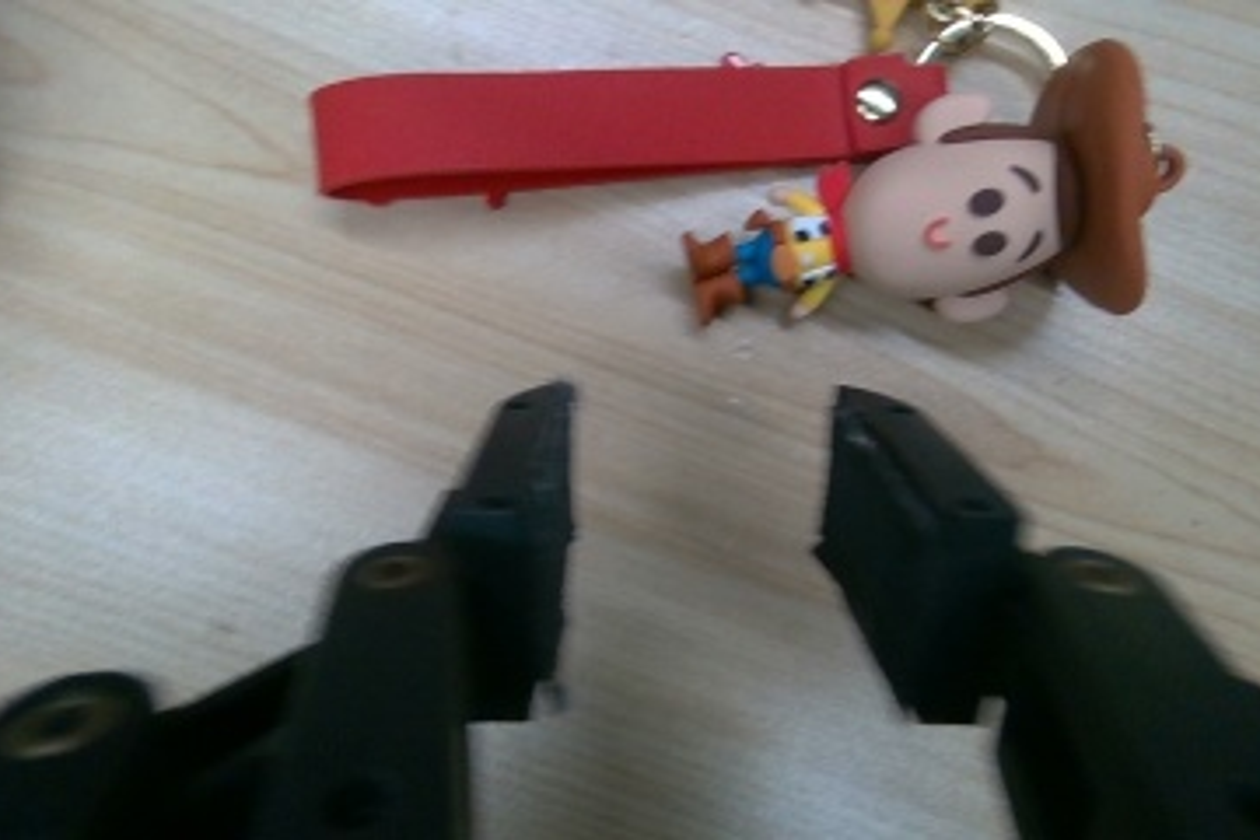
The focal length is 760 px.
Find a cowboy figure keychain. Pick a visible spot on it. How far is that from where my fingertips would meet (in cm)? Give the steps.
Where the fingertips would meet: pixel (699, 464), depth ≈ 11.2 cm
Cowboy figure keychain: pixel (981, 204), depth ≈ 11.2 cm
Forward = object depth - fingertip depth = 11.2 - 11.2 = 0.0 cm
Right of the fingertips ≈ 4.2 cm
Down from the fingertips ≈ -3.8 cm
Total distance = √(forward² + right² + down²) = √(0.0² + 4.2² + (-3.8)²) = 5.7 cm
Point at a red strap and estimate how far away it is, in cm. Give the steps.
Pixel: (425, 134)
Opposite edges: (627, 70), (631, 178)
Span in the image = √((631 - 627)² + (178 - 70)²) = 108 px
Actual span ≈ 1.8 cm
Depth = focal length · actual span / span in the image = 760 · 1.8 / 108 = 12.7 cm
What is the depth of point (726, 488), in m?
0.14
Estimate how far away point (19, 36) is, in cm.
13.5
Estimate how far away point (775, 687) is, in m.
0.13
